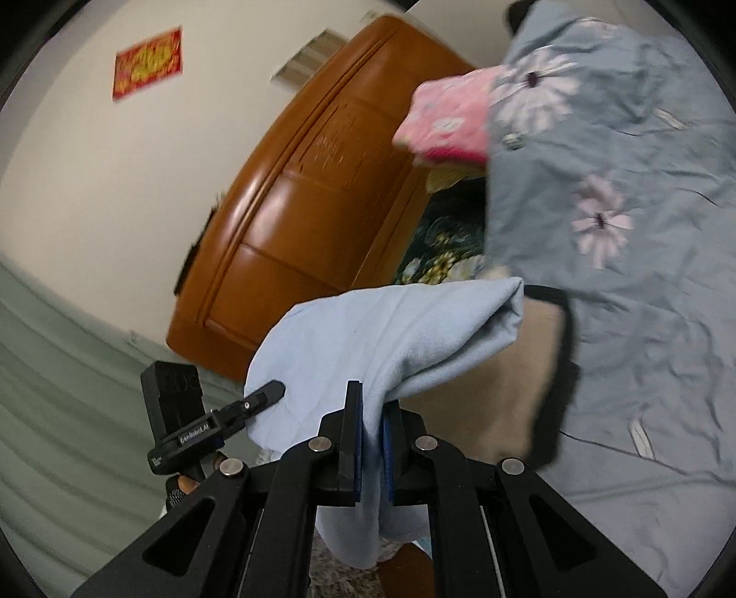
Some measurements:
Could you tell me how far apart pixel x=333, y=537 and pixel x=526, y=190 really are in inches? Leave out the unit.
22.9

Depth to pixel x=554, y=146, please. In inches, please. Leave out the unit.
14.2

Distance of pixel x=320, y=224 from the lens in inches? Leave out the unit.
34.1

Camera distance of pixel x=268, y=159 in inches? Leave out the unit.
30.0

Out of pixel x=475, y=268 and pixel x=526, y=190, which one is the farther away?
pixel x=475, y=268

